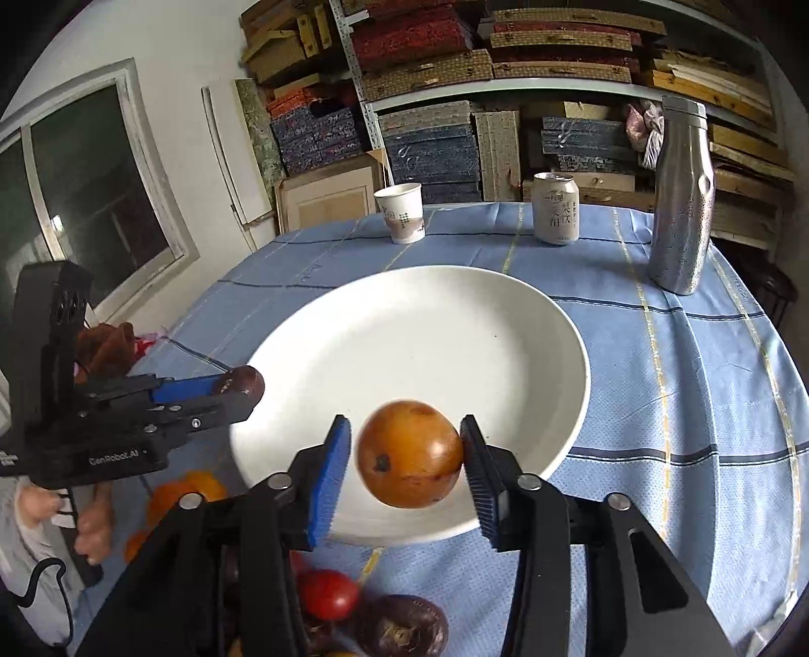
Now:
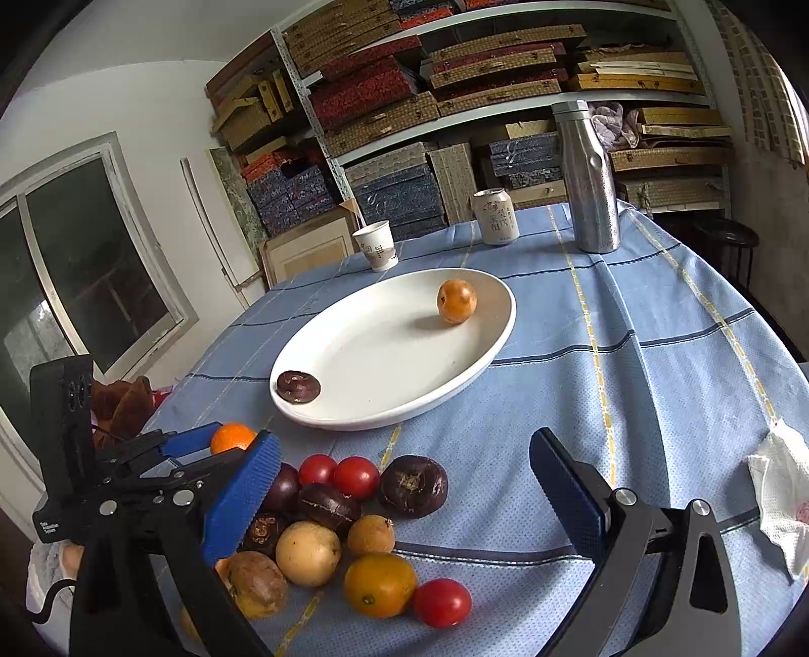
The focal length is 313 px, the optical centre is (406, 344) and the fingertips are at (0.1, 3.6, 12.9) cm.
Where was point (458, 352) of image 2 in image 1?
[498, 401]
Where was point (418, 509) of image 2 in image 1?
out of view
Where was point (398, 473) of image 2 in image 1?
[385, 621]
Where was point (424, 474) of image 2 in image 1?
[419, 631]
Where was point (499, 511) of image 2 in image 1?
out of view
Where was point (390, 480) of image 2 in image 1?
[373, 629]
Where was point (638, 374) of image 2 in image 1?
[708, 511]
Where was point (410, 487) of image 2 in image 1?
[399, 641]
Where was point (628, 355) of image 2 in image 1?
[703, 481]
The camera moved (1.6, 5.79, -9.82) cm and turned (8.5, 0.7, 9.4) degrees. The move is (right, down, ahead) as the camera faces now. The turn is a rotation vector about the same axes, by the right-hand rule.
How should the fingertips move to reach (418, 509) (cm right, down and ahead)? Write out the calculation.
Match in image 1: out of view, so can't triangulate
Depth ≈ 15.8 cm
Right of the camera ≈ 0.7 cm
Down from the camera ≈ 9.2 cm
Offset = (right, down, depth) − fingertips = (0.7, 9.2, 15.8) − (0.1, 3.6, 12.9) = (0.6, 5.6, 2.9) cm
Between the fingers? no
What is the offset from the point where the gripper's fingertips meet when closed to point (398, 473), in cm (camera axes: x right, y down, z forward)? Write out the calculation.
Match in image 1: (385, 621)
Lens distortion: too large to triangulate
Depth ≈ 17.7 cm
Right of the camera ≈ -0.5 cm
Down from the camera ≈ 7.8 cm
Offset = (right, down, depth) − fingertips = (-0.5, 7.8, 17.7) − (0.1, 3.6, 12.9) = (-0.6, 4.2, 4.8) cm
Between the fingers? no
